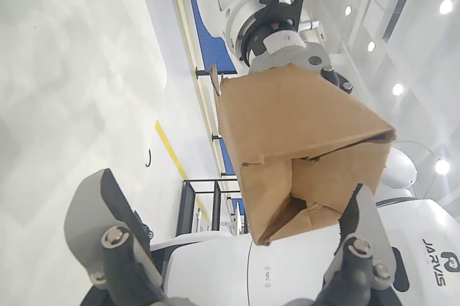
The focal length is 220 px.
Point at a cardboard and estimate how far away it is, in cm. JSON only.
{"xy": [301, 141], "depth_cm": 10.5}
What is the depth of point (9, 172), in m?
0.170
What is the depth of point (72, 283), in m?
0.234
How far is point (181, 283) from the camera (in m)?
0.464
